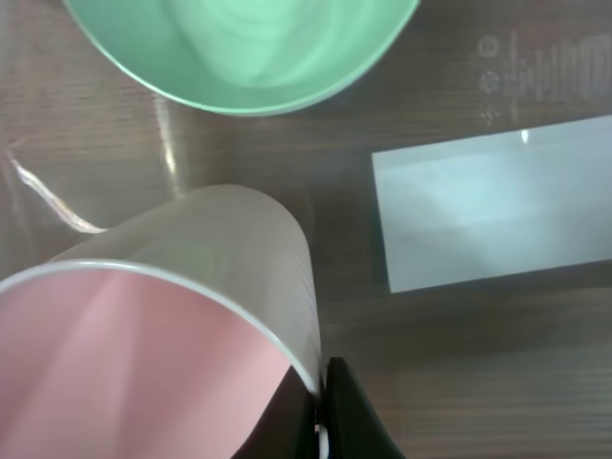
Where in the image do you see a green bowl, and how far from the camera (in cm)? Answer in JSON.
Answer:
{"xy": [246, 37], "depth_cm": 17.4}

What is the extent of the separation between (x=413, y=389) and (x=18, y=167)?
0.234m

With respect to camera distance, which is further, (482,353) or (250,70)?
(482,353)

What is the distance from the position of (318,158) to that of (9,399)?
0.481 ft

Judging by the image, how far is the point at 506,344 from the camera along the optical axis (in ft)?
0.702

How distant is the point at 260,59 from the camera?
0.581 ft

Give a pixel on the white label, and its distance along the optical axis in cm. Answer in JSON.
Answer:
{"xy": [509, 203], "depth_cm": 19.8}

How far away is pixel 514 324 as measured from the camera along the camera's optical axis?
8.32 inches

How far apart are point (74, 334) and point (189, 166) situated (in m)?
0.108

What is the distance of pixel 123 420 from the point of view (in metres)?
0.119

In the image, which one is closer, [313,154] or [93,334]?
[93,334]

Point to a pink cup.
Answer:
(158, 318)

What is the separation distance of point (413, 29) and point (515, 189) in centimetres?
9.0

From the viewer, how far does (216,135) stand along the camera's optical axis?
201 mm

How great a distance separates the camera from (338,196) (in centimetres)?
20.3

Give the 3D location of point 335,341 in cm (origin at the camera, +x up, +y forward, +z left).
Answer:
(-5.9, 21.9, -1.6)

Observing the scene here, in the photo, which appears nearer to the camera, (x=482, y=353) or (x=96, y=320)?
(x=96, y=320)

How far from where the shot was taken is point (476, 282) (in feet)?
0.682

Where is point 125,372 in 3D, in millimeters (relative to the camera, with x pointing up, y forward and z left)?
(-44, 128, 55)

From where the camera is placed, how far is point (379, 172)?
199mm
